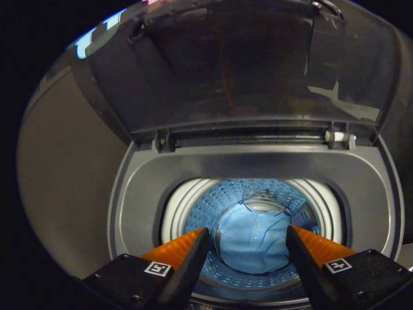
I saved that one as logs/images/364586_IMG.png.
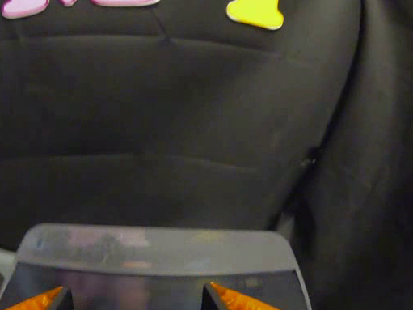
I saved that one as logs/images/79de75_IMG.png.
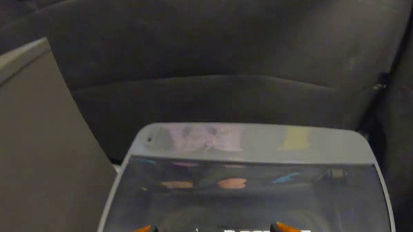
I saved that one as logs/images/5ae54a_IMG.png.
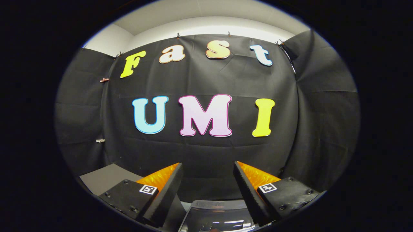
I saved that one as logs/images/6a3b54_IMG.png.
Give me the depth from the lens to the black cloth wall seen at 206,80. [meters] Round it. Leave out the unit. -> 0.69
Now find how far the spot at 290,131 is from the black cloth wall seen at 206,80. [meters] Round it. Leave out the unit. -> 0.81
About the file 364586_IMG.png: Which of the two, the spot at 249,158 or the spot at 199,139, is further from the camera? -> spot at 199,139
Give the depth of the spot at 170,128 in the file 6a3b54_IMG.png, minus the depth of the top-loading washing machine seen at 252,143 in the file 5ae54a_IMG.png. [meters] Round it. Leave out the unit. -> 0.40
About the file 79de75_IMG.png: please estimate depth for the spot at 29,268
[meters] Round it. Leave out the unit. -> 0.24
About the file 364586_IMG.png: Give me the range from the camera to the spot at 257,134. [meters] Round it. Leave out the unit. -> 0.18
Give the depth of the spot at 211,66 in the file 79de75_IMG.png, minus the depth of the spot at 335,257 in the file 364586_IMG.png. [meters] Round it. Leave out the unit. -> 0.55
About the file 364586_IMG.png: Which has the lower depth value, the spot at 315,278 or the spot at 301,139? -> spot at 315,278
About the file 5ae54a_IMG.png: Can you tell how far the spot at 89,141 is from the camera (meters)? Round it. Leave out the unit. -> 0.26
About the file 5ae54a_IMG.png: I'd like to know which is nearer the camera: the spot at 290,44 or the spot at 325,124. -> spot at 290,44
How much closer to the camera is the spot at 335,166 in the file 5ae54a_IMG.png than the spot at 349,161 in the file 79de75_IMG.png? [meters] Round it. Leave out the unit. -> 0.48
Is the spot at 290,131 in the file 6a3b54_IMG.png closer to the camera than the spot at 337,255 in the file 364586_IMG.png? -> no
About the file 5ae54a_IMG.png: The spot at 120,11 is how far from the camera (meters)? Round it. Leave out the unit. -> 0.55
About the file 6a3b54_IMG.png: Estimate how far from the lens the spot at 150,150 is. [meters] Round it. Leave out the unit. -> 0.72
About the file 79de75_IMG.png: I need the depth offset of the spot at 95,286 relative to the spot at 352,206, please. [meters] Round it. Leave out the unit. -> -0.49
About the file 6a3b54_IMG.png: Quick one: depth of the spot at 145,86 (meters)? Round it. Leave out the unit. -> 0.69
